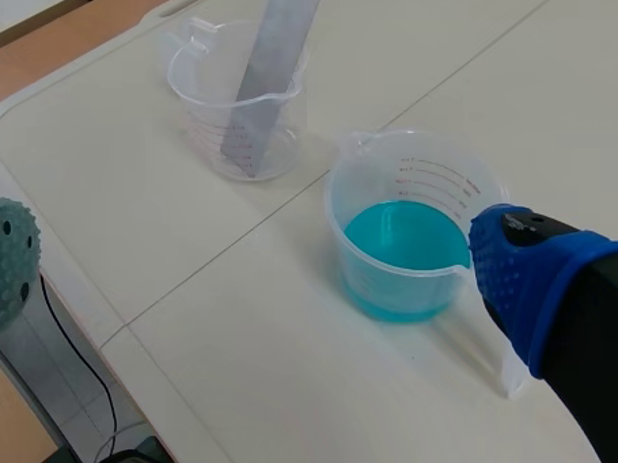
Question: Quick one: depth of the surface at x=193, y=194 in centimetres?
Answer: approx. 40.3 cm

Question: Find the difference in distance from the camera, the surface at x=25, y=185 versus the surface at x=446, y=345. In centimetres, please.
Answer: approx. 8.8 cm

Question: Which is nearer in depth, the surface at x=68, y=101 or the surface at x=473, y=387?
Answer: the surface at x=473, y=387

Question: From this vantage point, how far off is the surface at x=238, y=348 in centimetres?
Answer: approx. 33.5 cm

Question: Compute the depth of the surface at x=579, y=447 in camera coordinates. In centimetres, please.
Answer: approx. 29.3 cm

